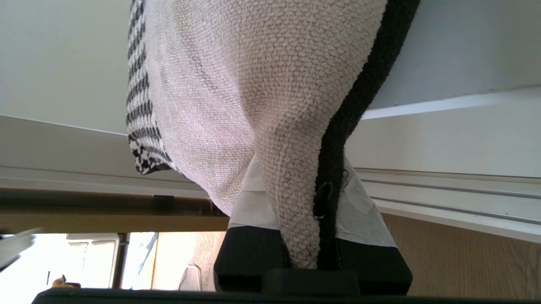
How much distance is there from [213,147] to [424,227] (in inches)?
21.80

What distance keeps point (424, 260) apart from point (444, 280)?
47mm

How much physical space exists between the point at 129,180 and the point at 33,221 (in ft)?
0.67

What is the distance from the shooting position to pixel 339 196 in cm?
8.5

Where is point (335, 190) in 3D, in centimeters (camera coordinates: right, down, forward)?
(1.9, 1.1, 8.2)

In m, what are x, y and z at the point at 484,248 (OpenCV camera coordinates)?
(0.365, 0.165, 0.470)

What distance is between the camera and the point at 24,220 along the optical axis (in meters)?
0.53

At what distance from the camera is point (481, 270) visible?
47.0 cm

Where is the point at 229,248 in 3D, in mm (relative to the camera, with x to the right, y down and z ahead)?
(-12, 26, 75)

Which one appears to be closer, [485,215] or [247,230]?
[247,230]

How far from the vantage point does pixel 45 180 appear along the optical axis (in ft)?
1.56

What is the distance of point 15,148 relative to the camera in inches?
17.64

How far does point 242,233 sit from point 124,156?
54.2cm

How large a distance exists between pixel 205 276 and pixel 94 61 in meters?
1.28

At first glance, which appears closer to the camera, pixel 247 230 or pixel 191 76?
pixel 247 230

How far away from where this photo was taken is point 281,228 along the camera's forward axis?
8.0cm

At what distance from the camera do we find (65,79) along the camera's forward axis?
1.529 ft

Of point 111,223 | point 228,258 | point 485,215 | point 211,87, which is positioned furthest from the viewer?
point 111,223

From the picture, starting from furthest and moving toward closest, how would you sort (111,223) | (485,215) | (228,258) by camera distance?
1. (111,223)
2. (485,215)
3. (228,258)

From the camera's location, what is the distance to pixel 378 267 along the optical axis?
0.234 ft

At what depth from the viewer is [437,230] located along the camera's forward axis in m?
0.53

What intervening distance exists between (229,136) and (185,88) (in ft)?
0.13

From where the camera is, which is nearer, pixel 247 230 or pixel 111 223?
pixel 247 230
